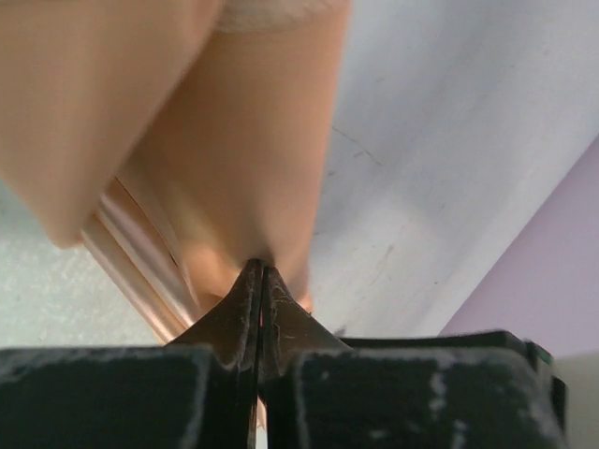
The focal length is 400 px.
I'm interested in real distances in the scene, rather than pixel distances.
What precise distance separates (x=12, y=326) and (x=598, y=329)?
922mm

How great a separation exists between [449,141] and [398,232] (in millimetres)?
75

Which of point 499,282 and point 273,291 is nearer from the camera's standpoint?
point 273,291

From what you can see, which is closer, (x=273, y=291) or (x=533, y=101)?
(x=273, y=291)

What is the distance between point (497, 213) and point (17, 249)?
21.95 inches

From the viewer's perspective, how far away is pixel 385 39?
16.6 centimetres

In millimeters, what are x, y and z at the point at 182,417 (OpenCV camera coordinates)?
(-9, 15, 30)

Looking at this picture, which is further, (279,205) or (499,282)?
(499,282)

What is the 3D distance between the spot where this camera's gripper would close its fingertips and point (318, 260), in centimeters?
9.5

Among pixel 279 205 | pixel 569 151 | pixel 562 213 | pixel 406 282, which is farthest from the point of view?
pixel 562 213

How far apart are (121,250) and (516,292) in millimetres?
875

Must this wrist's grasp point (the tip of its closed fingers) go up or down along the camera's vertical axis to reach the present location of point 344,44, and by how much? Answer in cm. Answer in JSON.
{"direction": "up", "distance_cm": 8.4}

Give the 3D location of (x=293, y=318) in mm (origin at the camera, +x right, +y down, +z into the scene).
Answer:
(-2, 22, 92)

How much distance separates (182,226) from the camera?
0.12 meters

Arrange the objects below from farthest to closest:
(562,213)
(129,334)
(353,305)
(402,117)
(562,213), (353,305), (402,117), (129,334)

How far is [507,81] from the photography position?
0.961 ft

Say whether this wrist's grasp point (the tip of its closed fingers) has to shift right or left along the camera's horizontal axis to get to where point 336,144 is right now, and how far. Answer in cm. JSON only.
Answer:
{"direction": "right", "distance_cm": 3.0}

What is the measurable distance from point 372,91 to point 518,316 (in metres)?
0.80

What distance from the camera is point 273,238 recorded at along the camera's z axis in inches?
5.47

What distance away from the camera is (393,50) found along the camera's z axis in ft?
0.57

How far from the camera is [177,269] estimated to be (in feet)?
0.43

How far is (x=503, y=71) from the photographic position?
275 millimetres

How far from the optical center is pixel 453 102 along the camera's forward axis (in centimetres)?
24.9

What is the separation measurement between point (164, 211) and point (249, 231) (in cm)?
2.9

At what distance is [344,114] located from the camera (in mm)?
174

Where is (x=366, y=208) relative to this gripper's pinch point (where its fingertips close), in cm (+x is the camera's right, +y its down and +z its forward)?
(5.3, -2.8, 9.7)

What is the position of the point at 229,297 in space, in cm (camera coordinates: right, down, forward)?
(-1.9, 2.0, 10.6)
